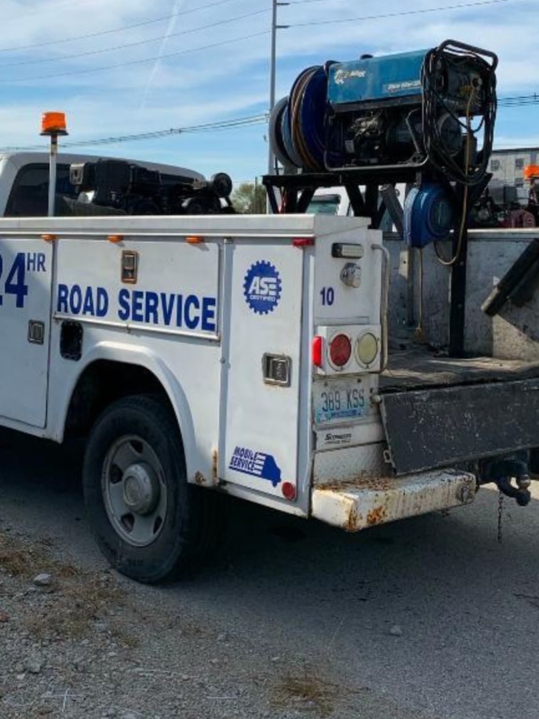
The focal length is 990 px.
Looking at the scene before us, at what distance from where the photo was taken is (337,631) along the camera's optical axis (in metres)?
4.43

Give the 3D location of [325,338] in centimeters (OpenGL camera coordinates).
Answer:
(21, 8, -384)

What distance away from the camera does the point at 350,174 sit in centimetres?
514

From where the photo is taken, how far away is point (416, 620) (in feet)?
15.1

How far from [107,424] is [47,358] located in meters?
0.57

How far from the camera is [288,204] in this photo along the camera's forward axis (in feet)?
18.8

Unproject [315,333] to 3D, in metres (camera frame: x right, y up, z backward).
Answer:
(0.18, 0.10, -3.83)

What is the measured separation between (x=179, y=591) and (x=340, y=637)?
2.63 feet

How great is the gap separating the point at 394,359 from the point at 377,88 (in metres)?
1.44

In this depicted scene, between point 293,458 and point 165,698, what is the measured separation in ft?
3.21

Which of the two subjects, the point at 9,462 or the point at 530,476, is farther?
the point at 9,462

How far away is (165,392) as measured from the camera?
15.2 feet

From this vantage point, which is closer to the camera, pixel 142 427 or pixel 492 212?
pixel 142 427

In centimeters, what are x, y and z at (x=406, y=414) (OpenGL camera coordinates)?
(56, -22, -421)

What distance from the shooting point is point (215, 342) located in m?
4.17

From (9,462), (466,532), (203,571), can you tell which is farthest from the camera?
(9,462)

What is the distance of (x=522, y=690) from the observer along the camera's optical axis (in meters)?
3.97

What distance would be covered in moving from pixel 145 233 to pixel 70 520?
2.07 meters

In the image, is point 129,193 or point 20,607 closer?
point 20,607

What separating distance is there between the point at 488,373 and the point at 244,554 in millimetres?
1565

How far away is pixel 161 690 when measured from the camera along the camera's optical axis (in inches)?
149

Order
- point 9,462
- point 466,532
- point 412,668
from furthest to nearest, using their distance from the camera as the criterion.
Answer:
point 9,462 → point 466,532 → point 412,668

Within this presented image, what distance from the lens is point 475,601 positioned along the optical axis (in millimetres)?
4855
